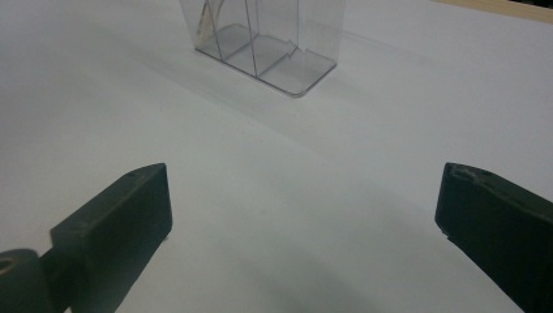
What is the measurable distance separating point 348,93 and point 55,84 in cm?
25.1

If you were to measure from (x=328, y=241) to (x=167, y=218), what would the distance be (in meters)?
0.086

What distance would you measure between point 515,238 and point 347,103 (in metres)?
0.156

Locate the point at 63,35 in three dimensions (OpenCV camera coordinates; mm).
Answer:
(-228, -129, 302)

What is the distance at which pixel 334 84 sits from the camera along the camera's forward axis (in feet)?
0.737

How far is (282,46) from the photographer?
0.190 meters

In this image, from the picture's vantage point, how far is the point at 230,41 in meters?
0.224

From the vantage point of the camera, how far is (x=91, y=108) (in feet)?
0.727

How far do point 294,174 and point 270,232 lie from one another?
4.0cm

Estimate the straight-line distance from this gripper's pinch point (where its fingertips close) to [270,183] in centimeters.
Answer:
5.9

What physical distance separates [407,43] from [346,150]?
5.62 inches

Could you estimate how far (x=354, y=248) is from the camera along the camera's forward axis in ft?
0.468

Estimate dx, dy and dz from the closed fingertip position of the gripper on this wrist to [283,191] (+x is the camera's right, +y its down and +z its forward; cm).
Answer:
(-0.4, 1.4, 5.3)

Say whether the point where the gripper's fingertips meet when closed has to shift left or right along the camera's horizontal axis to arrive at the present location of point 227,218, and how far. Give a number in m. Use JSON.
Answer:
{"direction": "left", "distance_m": 0.035}

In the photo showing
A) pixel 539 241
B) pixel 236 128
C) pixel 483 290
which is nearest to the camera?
pixel 539 241

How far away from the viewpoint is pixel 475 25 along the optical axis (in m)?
0.268

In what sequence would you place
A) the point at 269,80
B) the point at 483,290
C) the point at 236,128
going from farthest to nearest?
the point at 269,80 → the point at 236,128 → the point at 483,290

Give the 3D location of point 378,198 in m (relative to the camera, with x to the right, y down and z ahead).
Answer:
(0.058, 0.024, 0.159)

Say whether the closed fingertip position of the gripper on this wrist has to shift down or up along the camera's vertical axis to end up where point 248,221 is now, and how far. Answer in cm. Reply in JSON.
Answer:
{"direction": "down", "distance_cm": 2.9}

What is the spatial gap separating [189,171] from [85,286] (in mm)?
122

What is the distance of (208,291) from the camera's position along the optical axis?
133 mm

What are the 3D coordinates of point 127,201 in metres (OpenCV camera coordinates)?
(-0.037, 0.011, 0.069)

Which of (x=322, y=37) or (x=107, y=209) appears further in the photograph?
(x=322, y=37)

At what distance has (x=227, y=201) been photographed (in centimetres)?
16.3

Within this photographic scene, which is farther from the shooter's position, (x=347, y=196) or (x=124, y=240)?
(x=347, y=196)

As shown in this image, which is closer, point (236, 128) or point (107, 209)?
point (107, 209)

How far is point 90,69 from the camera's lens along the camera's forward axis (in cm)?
25.7
